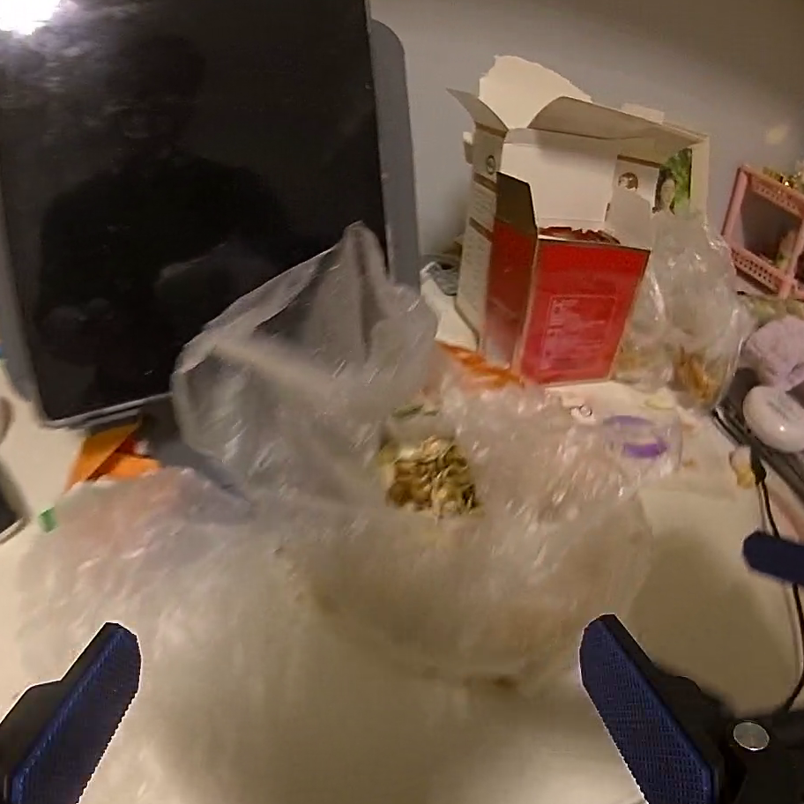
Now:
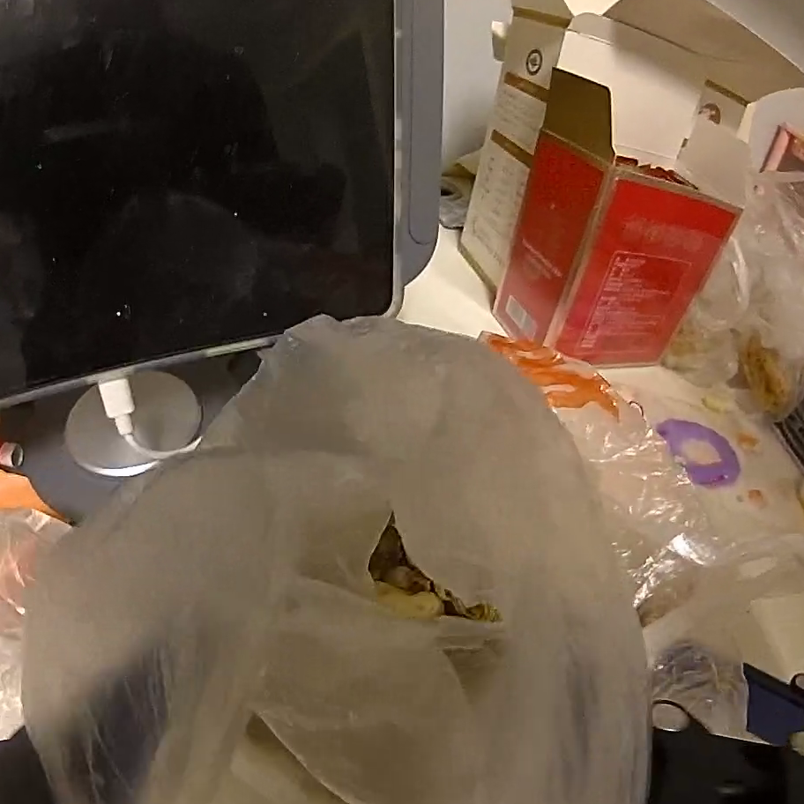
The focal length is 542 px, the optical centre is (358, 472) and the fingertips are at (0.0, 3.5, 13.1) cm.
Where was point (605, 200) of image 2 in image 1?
[537, 260]
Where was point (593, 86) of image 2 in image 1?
[518, 182]
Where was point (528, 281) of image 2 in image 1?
[499, 325]
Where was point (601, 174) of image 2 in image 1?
[533, 243]
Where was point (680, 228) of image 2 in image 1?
[602, 272]
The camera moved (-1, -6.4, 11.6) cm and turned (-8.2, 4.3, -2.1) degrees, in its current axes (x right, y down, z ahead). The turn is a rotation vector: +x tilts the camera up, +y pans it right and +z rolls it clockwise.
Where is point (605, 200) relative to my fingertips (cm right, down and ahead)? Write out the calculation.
In image 1: (537, 260)
Lens distortion: too large to triangulate
Estimated depth ≈ 21.3 cm
Right of the camera ≈ 11.6 cm
Down from the camera ≈ -12.8 cm
Offset = (right, down, depth) - fingertips = (11.6, -12.8, 21.3) - (0.0, 3.5, 13.1) = (11.6, -16.3, 8.2) cm
Is that point where the fingertips would close? no
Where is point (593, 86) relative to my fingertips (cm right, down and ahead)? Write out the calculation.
In image 1: (518, 182)
Lens distortion: too large to triangulate
Estimated depth ≈ 18.4 cm
Right of the camera ≈ 10.8 cm
Down from the camera ≈ -17.6 cm
Offset = (right, down, depth) - fingertips = (10.8, -17.6, 18.4) - (0.0, 3.5, 13.1) = (10.8, -21.1, 5.3) cm
Is that point where the fingertips would close? no
